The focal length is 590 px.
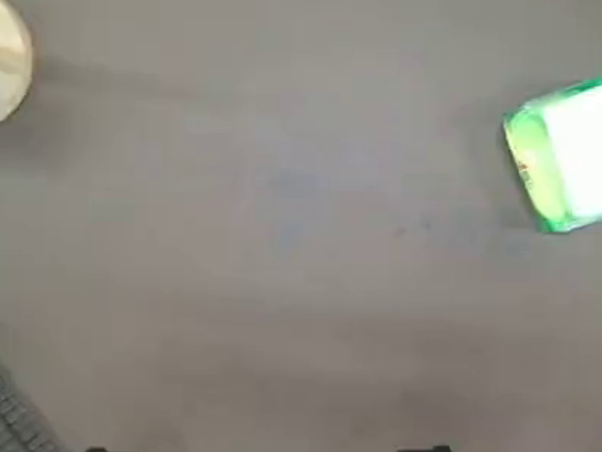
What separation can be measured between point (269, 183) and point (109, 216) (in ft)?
0.58

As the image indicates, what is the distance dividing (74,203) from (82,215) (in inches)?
0.60

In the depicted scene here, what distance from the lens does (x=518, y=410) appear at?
61.8 centimetres

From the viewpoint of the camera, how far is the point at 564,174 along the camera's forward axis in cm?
54.8

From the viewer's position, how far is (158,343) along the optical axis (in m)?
0.64

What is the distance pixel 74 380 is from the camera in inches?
25.33

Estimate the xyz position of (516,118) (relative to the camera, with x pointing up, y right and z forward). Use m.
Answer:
(0.104, 0.211, 0.580)

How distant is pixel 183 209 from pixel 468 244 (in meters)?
0.31

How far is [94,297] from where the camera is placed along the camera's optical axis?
640 millimetres

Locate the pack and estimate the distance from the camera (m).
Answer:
[583,153], 0.545 m

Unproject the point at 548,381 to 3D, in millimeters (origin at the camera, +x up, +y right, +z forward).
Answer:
(-169, 268, 616)

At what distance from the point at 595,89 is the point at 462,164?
14.0cm

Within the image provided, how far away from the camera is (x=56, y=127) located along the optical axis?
640 mm

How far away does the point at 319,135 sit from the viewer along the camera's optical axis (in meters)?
0.63

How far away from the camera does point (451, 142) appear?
61.9cm
